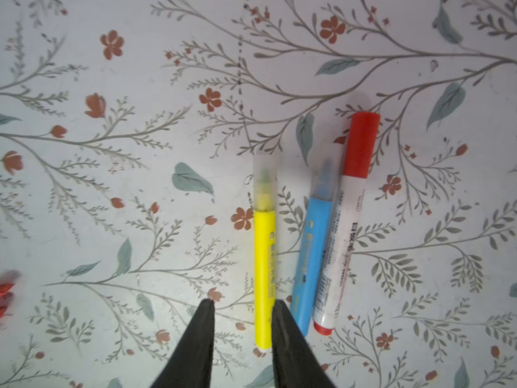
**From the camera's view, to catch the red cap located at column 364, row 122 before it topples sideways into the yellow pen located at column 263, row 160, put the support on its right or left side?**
left

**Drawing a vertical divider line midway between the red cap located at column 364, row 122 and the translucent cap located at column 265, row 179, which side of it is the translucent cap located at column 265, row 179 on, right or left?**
left

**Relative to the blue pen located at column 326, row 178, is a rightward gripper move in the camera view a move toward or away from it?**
toward

